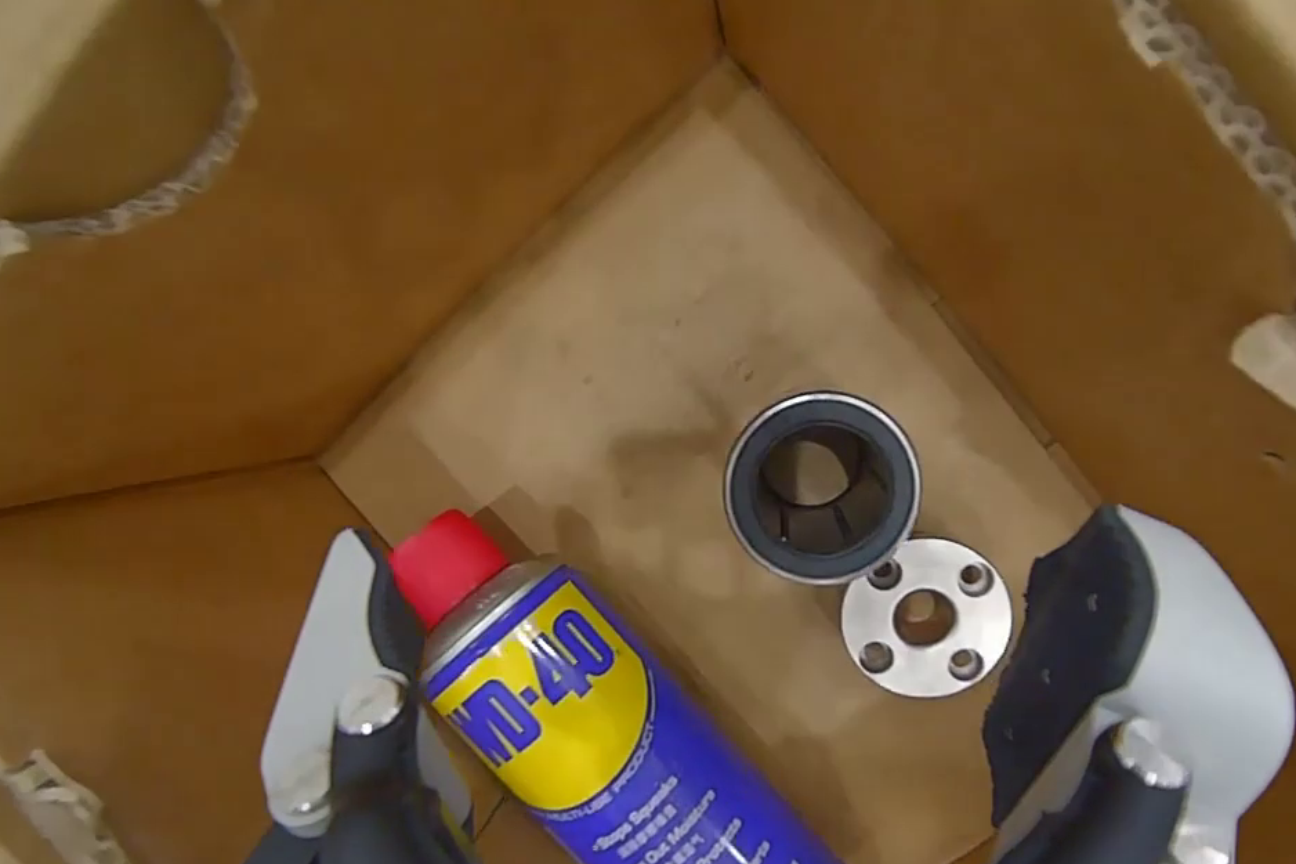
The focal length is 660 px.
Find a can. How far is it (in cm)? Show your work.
Position in the image: (610, 737)
Endpoints: (526, 806), (670, 674)
Size in pixels = √((670 − 526)² + (806 − 674)²) = 195 px
True size ≈ 6.0 cm
Depth = focal length × true size / size in pixels = 660 × 6.0 / 195 = 20.3 cm
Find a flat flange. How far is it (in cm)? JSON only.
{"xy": [926, 618], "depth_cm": 22.7}
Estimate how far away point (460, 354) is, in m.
0.249
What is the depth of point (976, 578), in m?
0.219
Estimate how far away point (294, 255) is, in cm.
15.9
